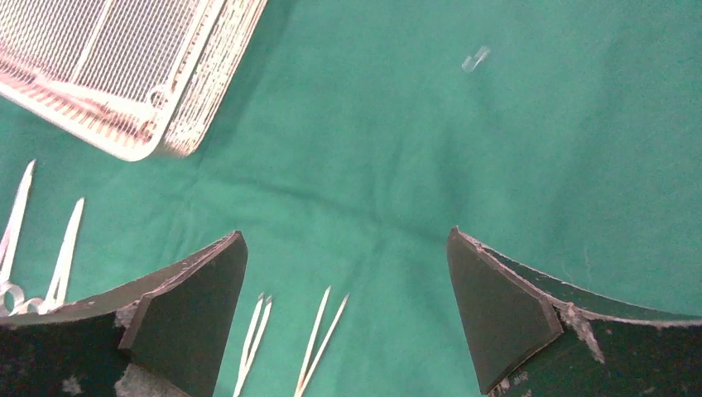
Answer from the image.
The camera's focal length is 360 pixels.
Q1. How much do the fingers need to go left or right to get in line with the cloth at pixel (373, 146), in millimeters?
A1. 23 right

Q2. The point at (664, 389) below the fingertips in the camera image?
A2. yes

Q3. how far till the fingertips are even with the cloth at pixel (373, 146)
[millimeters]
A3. 153

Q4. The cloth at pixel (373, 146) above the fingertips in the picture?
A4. yes

